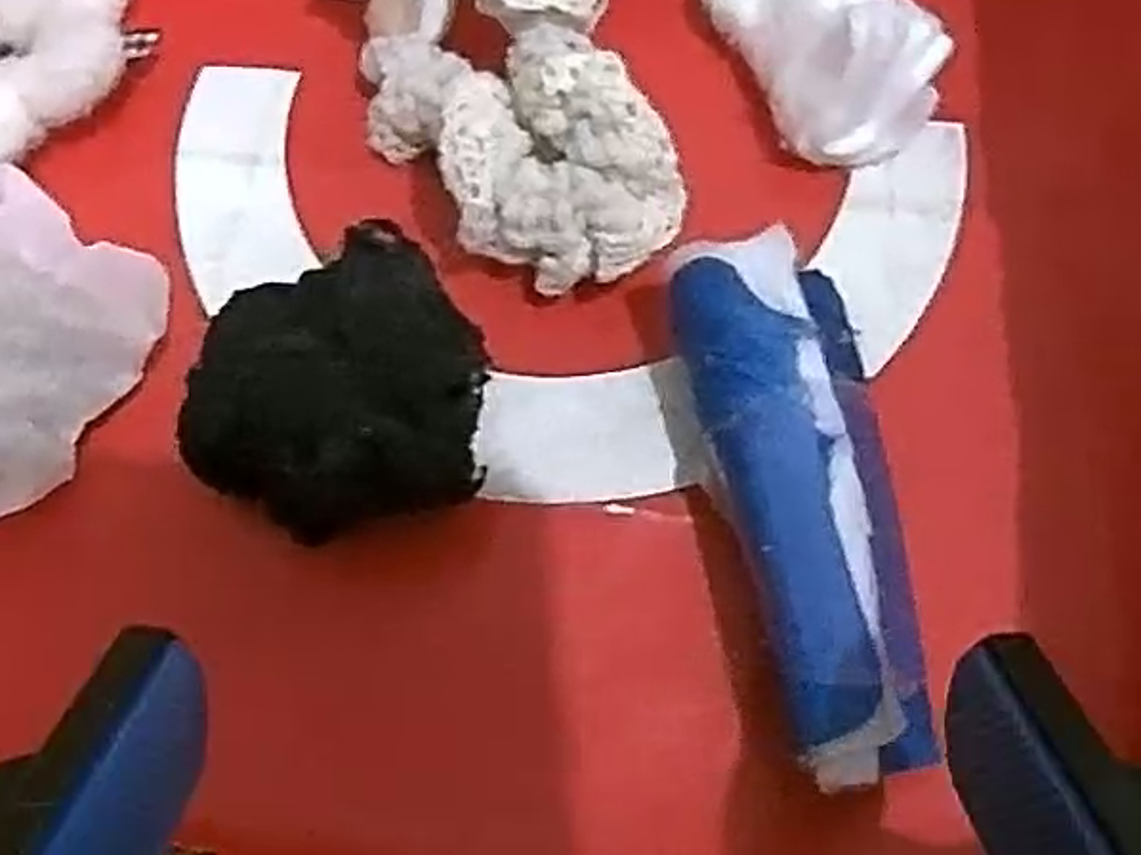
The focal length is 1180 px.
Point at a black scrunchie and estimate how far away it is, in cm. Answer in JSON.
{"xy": [336, 388], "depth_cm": 14.6}
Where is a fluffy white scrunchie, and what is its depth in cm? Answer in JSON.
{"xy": [0, 67], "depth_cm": 18.7}
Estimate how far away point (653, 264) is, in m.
0.18
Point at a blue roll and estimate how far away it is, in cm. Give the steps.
Position in the image: (806, 531)
Edge pixels: (734, 245), (891, 776)
Size in the image = sqrt((891 - 734)^2 + (776 - 245)^2) = 554 px
Physical size: about 7.2 cm
Distance from the camera = focal length * physical size / size in the image = 1180 * 7.2 / 554 = 15.3 cm
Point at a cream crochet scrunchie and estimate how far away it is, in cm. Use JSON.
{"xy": [521, 98], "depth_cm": 17.3}
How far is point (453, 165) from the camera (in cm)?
16.7
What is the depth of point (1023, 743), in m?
0.09
